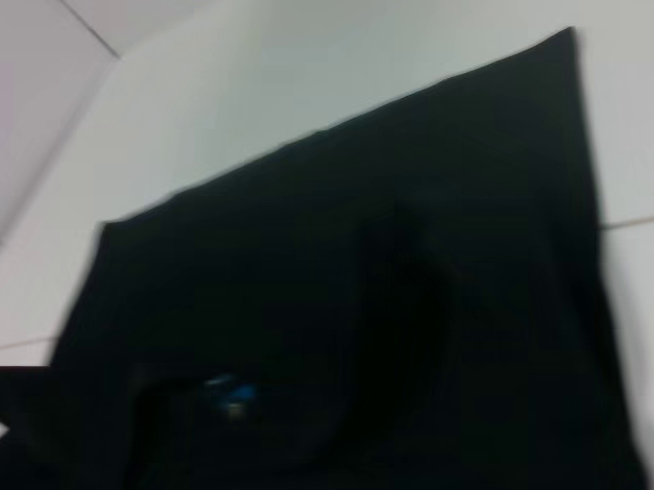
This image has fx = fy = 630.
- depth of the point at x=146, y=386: 49.5 cm
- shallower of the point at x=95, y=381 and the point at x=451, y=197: The point at x=451, y=197
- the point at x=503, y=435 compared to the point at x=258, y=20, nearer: The point at x=503, y=435
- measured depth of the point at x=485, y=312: 36.8 cm
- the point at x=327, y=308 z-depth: 43.7 cm
